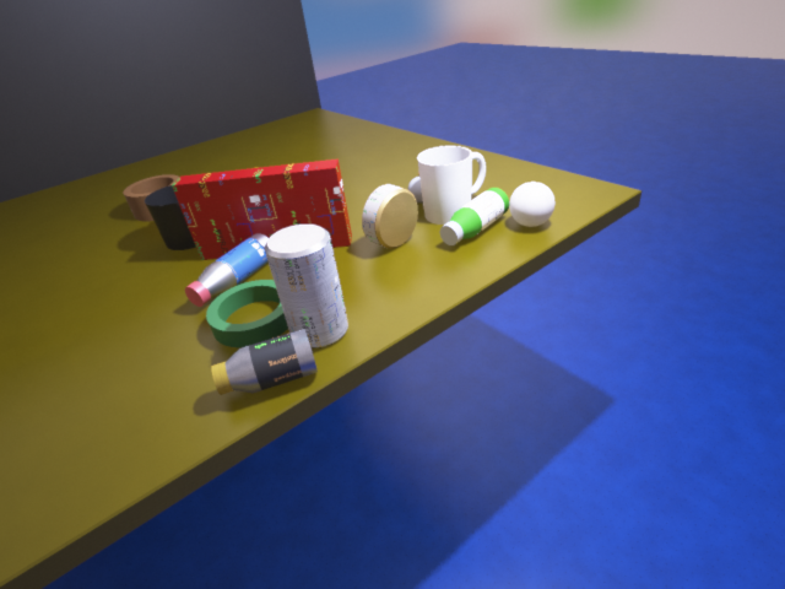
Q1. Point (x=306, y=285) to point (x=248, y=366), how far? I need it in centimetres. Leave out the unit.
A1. 9.5

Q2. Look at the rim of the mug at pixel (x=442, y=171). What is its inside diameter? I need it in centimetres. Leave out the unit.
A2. 7.5

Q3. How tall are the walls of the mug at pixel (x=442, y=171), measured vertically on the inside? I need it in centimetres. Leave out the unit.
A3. 9.2

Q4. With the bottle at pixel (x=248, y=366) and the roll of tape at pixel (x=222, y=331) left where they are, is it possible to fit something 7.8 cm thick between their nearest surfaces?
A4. No

